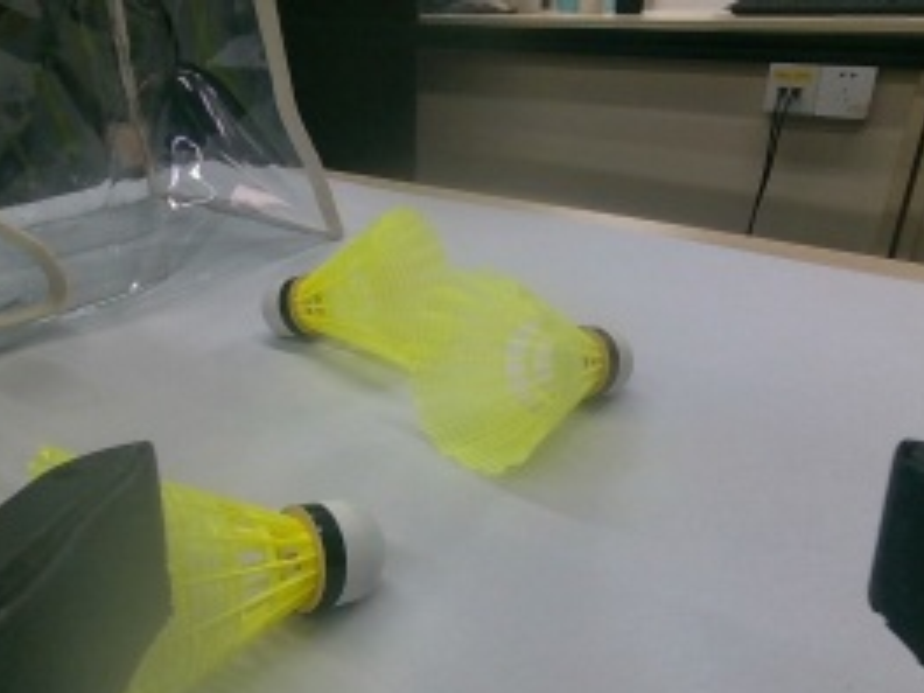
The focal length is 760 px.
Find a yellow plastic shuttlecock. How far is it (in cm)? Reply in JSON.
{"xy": [519, 362], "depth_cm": 26.1}
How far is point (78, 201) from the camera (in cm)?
37.9
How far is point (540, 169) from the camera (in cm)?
164.8
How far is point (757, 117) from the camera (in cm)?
135.7
